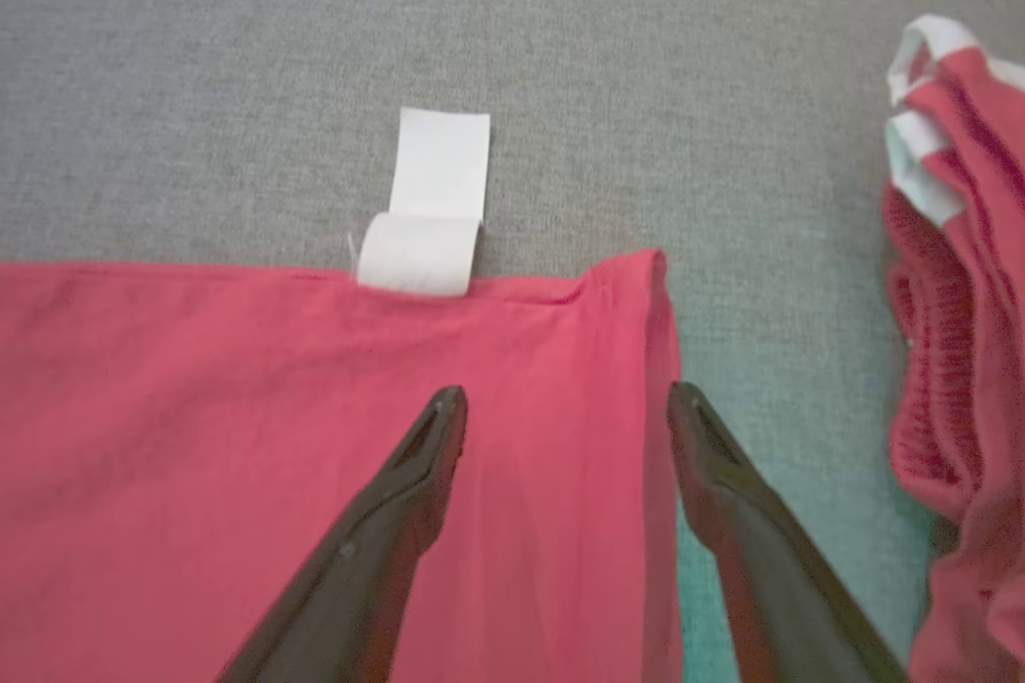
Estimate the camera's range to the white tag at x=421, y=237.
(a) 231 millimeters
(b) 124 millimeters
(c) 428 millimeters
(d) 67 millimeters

b

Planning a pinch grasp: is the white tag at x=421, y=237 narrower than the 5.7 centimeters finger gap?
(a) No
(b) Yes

b

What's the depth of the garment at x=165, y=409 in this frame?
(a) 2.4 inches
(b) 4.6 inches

b

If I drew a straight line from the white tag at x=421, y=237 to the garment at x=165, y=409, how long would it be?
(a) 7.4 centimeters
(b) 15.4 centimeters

a

